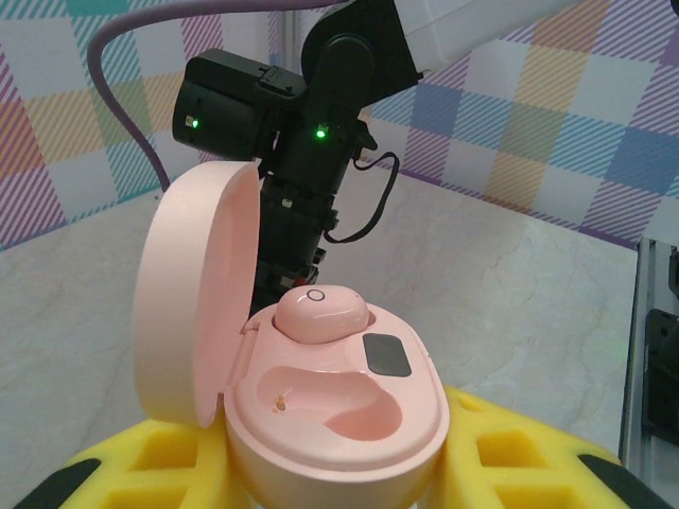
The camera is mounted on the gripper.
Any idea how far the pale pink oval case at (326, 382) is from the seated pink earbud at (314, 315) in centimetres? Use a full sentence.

Between the pale pink oval case at (326, 382) and the seated pink earbud at (314, 315), the distance is 1.6 centimetres.

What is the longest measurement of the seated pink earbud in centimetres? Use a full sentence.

The true length of the seated pink earbud, not its pixel size, is 2.1 centimetres.

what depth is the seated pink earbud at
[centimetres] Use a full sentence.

The scene depth at the seated pink earbud is 8.7 centimetres.

